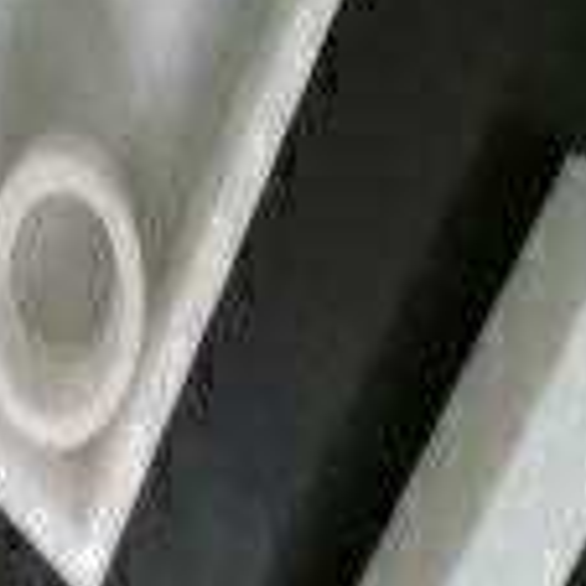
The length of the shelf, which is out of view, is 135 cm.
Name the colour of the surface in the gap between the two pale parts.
Dark grey to black
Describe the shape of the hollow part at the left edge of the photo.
It is a round, hollow tube shape that looks like an oval ring from this angle.
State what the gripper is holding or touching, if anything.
No gripper can be clearly made out in the photo, so I can't tell whether it is holding or touching anything.
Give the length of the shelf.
135 cm
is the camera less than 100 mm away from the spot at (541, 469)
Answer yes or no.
no
